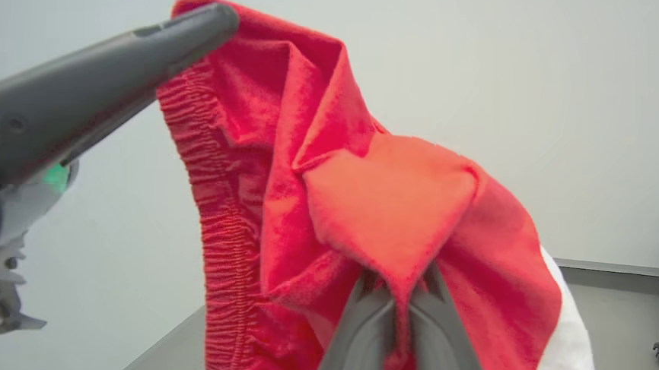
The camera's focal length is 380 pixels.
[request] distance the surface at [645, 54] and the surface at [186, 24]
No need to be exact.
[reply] ~68 centimetres
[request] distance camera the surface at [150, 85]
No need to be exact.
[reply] ~13 centimetres
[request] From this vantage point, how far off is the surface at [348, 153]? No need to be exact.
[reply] ~14 centimetres
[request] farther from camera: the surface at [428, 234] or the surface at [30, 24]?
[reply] The surface at [30, 24]
